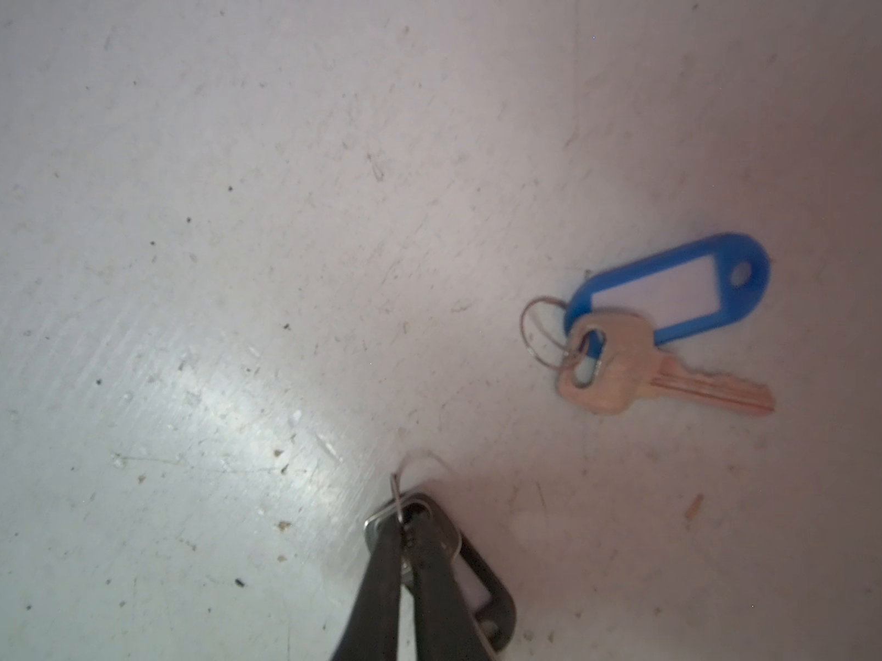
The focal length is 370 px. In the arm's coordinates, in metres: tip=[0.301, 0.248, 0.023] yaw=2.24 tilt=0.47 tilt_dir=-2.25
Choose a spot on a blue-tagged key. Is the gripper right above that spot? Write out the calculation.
Blue-tagged key: pixel (699, 285)
Spot straight below the gripper: (401, 517)
Gap right in the image ≈ 0.076 m
Gap up in the image ≈ 0.061 m
Image right, in the arm's axes = (cos(yaw), sin(yaw)) = (cos(2.24), sin(2.24)) = (-0.620, 0.784)
Image up, in the arm's axes = (-sin(yaw), cos(yaw)) = (-0.784, -0.620)
Move = gap right × image right + gap up × image up = 0.076 × (-0.620, 0.784) + 0.061 × (-0.784, -0.620) = (-0.095, 0.022) m
Target = tip + move = (0.301, 0.248) + (-0.095, 0.022) = (0.206, 0.270) m
Length of the move = √((-0.095)² + 0.022²) = 0.098 m
Lined up (within 0.02 m)? 0.098 ≥ 0.02, so no
